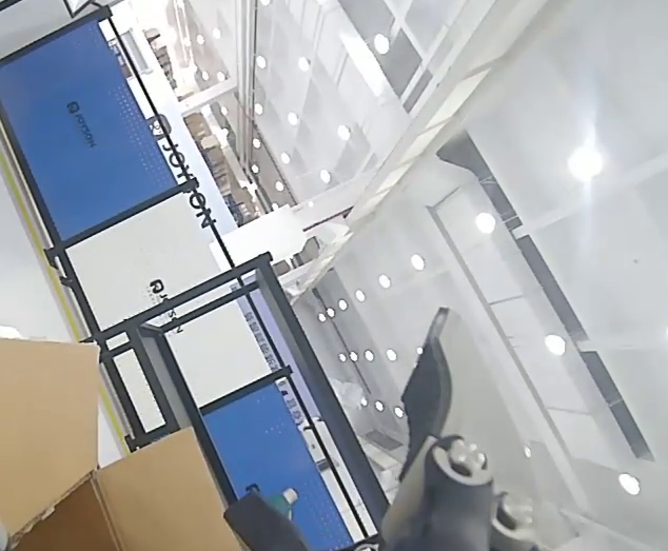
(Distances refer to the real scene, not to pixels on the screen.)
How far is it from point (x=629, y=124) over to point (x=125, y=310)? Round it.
4.9 meters
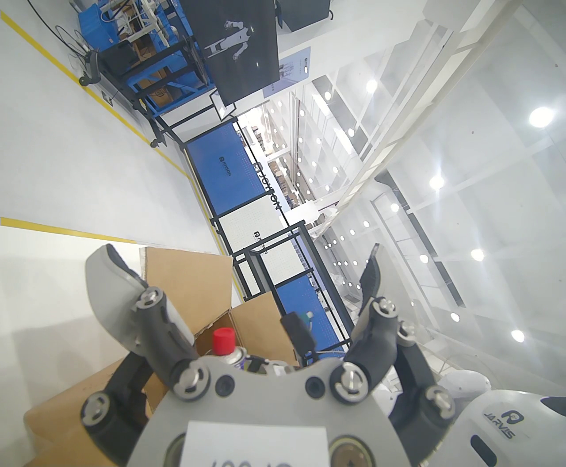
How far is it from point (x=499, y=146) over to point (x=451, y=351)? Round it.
5.1 meters
